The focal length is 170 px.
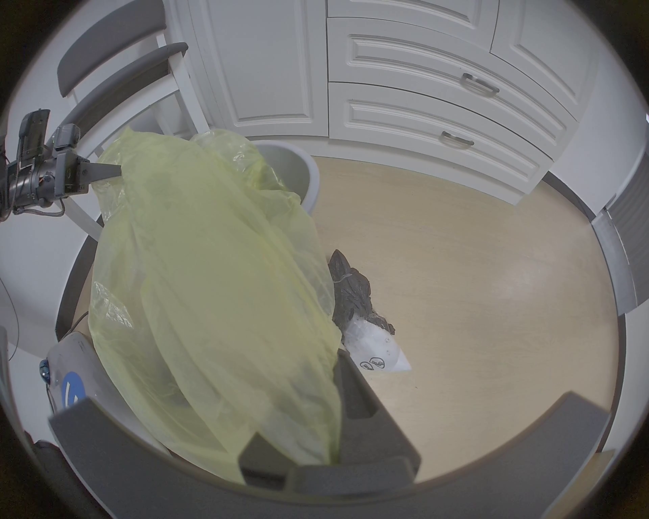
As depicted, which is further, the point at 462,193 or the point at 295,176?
the point at 462,193

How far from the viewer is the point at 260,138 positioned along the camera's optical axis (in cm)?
55.3

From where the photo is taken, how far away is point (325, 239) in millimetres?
417

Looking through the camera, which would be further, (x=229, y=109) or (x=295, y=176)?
(x=229, y=109)

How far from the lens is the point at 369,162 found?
561 mm

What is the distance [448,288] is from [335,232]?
0.297 meters

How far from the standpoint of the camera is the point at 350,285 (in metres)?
0.249

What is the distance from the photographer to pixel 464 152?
408 mm

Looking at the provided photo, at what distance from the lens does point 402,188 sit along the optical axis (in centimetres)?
50.1

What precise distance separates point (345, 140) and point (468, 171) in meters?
0.439

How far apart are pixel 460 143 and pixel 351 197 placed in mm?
392

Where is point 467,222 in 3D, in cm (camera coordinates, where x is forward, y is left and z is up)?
(43.7, -43.6, 11.3)

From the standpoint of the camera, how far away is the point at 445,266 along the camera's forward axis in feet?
1.230

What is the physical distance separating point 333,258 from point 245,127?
0.603 m

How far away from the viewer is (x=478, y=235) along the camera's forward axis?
0.416 metres

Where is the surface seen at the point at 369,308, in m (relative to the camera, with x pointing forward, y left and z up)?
(0.262, -0.070, -0.075)

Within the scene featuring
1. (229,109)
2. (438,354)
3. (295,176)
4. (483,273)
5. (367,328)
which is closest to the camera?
(295,176)

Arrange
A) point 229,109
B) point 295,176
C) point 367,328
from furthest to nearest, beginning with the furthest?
point 229,109, point 367,328, point 295,176

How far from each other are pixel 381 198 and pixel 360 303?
355 millimetres

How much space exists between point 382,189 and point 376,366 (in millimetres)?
469

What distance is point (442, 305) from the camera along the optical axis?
1.089 ft

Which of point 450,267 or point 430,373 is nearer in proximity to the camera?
point 430,373

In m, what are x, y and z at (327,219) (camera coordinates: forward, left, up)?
(0.446, -0.009, 0.105)
